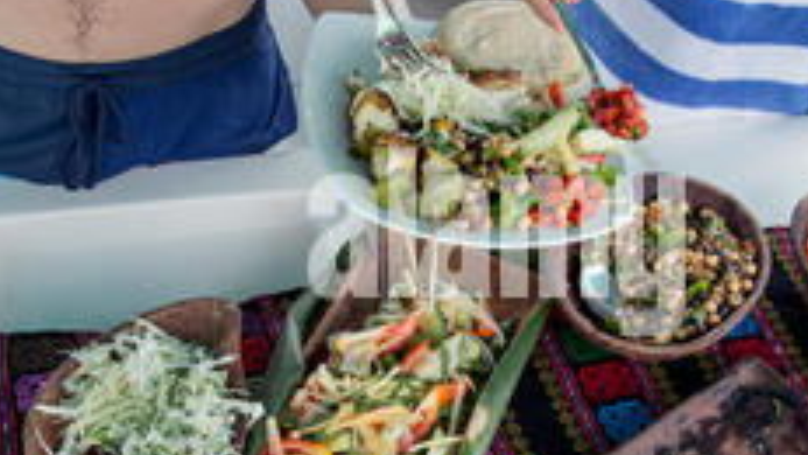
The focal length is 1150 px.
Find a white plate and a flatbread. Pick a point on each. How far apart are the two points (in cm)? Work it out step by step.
White plate: pixel (355, 176), depth ≈ 100.9 cm
Flatbread: pixel (508, 43), depth ≈ 115.5 cm
Gap in the image plane ≈ 20.0 cm
Depth gap = 115.5 - 100.9 = 14.6 cm
Total distance = √(gap in the image plane² + depth gap²) = √(20.0² + 14.6²) = 24.8 cm
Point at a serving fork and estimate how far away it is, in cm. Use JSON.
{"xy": [379, 1], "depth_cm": 107.2}
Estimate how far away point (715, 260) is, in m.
1.115
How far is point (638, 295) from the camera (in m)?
1.074
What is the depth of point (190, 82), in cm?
112.4
